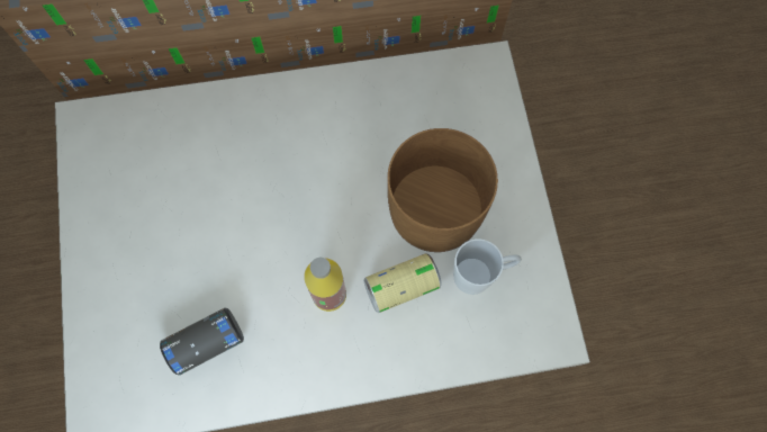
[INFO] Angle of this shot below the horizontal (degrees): 70 degrees
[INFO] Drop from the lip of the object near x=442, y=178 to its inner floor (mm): 134mm
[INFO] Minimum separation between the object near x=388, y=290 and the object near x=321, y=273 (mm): 33mm
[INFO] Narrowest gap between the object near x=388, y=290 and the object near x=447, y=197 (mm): 13mm
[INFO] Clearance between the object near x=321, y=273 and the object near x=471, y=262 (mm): 185mm
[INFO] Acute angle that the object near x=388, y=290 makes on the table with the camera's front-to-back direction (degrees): 68 degrees
